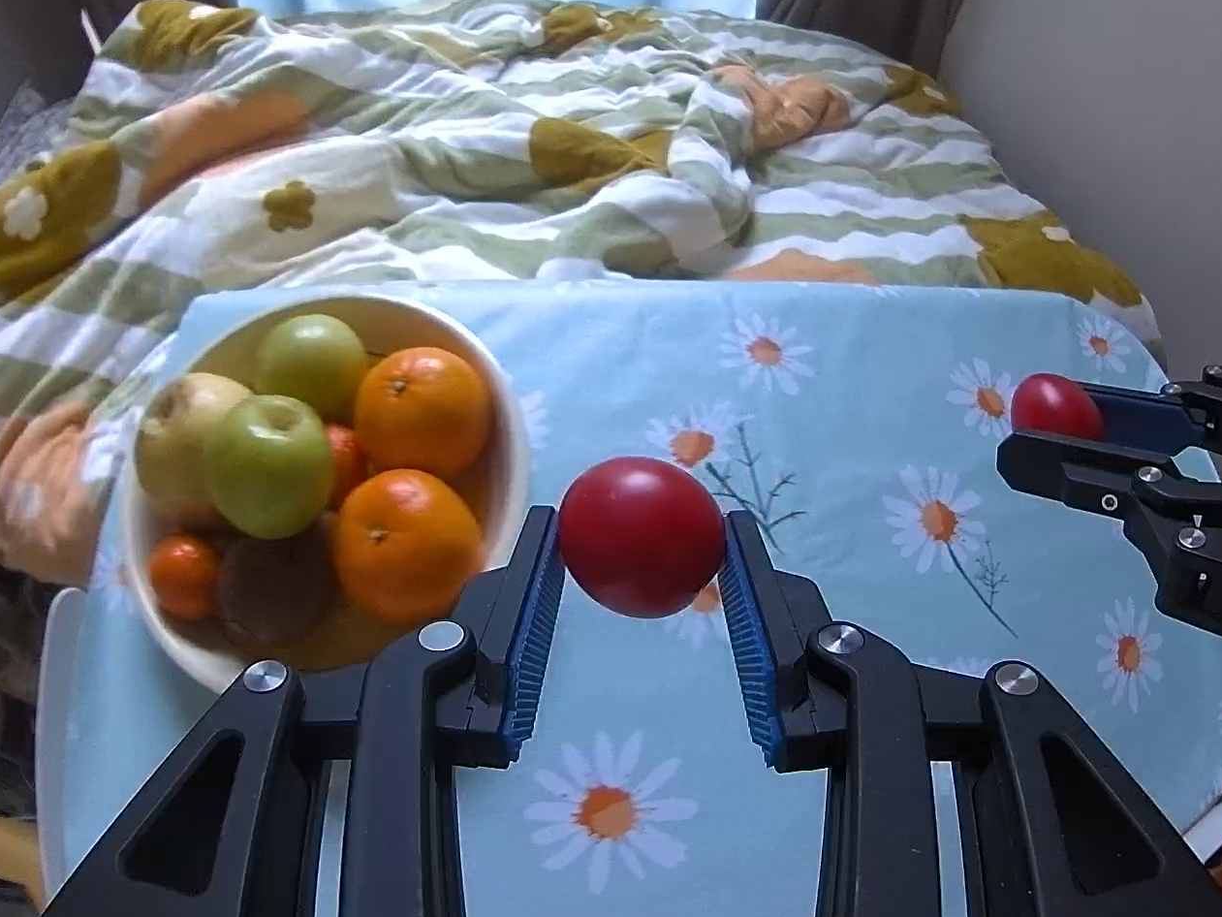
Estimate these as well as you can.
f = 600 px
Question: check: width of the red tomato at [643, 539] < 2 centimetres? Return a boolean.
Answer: false

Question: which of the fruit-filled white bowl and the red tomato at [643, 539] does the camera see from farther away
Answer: fruit-filled white bowl

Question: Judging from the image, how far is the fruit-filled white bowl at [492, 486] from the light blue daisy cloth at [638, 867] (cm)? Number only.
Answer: 16.9

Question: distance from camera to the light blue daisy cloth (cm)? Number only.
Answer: 16.9

